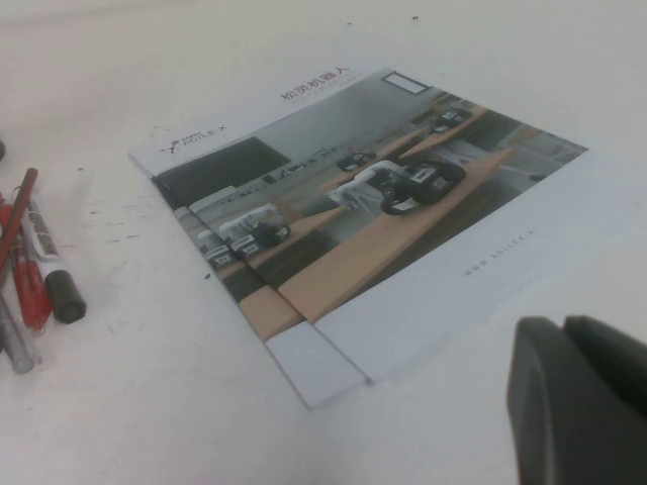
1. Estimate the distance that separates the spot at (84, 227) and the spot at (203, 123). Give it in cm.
roughly 14.6 cm
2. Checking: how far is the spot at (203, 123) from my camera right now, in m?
Around 0.513 m.
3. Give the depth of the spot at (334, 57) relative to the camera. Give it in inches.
Estimated at 22.9 in.
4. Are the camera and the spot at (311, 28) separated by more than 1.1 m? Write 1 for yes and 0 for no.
0
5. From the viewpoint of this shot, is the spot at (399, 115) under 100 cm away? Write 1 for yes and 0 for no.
1
